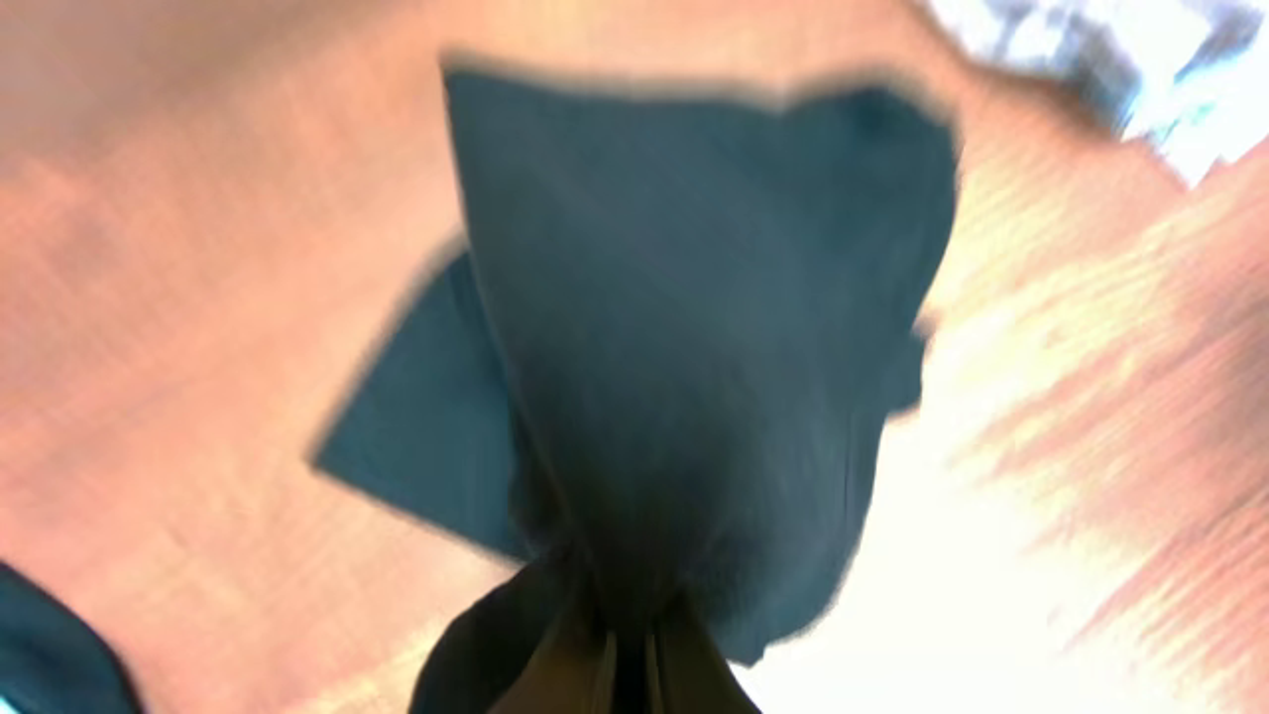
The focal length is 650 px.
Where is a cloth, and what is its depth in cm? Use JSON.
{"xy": [706, 231], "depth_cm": 39.1}
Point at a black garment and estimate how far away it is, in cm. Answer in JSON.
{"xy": [64, 677], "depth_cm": 34.5}
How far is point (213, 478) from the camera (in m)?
0.379
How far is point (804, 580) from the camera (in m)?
0.371
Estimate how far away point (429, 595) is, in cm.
36.9
